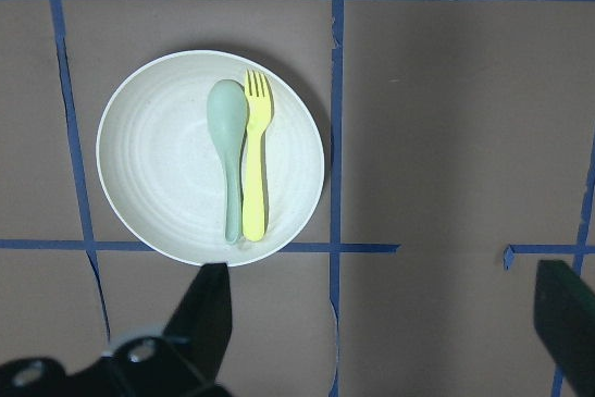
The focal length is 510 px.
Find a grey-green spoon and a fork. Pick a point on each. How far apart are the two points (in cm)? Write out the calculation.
Grey-green spoon: at (225, 109), depth: about 44.2 cm
Fork: at (257, 92), depth: about 44.4 cm
Gap across the image: about 3.1 cm
Depth gap = 44.4 - 44.2 = 0.2 cm
Distance = sqrt(gap across the image^2 + depth gap^2) = sqrt(3.1^2 + 0.2^2) = 3.1 cm
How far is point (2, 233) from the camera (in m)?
0.495
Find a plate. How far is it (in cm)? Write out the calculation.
Location: (158, 163)
Opposite edges: (97, 158), (323, 158)
Size in pixels = 323 - 97 = 226 px
Real size: about 20.0 cm
Distance from the camera = focal length * real size / size in pixels = 510 * 20.0 / 226 = 45.1 cm
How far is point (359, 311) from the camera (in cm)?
51.9
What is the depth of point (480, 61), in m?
0.444
